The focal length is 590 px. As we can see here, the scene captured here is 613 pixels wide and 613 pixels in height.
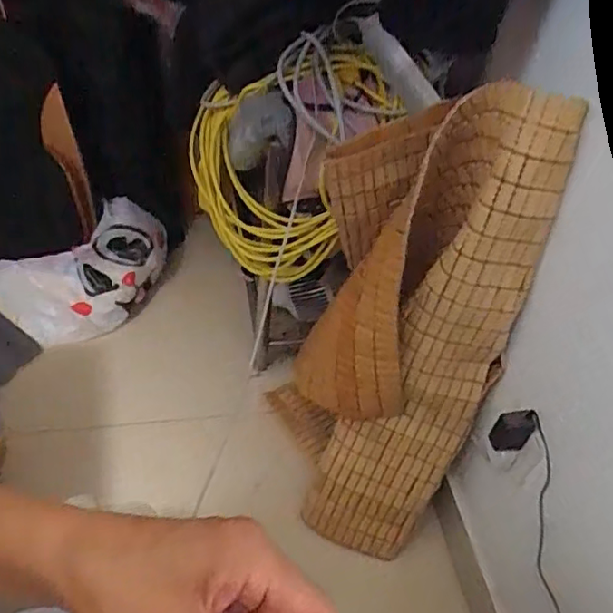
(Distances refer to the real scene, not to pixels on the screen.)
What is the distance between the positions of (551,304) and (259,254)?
44.5 cm

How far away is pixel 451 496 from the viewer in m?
0.958

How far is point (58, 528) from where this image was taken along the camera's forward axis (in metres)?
0.249

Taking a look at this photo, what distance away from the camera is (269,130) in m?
0.877

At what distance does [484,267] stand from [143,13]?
897mm

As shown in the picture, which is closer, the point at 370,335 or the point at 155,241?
the point at 370,335

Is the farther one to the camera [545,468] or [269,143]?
[269,143]

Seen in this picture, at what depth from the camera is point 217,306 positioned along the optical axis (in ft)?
4.254

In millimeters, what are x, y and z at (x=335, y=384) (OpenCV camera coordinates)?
(44, 121, 917)

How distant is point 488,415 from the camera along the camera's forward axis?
0.872 meters

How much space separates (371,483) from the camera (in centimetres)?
97.2

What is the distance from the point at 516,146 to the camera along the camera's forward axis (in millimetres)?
665

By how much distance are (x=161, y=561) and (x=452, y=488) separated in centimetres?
79.4

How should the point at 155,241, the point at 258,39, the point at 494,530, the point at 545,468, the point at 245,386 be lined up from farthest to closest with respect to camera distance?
1. the point at 155,241
2. the point at 245,386
3. the point at 258,39
4. the point at 494,530
5. the point at 545,468

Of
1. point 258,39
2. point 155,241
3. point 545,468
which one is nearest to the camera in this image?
point 545,468

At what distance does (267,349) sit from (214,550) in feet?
3.216

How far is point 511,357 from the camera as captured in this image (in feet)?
2.730

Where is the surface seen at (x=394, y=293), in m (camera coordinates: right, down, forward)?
(0.119, -0.018, 0.794)

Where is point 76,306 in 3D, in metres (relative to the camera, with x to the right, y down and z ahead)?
(-0.493, -0.001, 1.271)

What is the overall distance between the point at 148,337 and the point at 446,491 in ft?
2.276

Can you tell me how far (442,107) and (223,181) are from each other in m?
0.423

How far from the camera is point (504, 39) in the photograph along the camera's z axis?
0.802m

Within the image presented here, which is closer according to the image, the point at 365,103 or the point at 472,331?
the point at 472,331
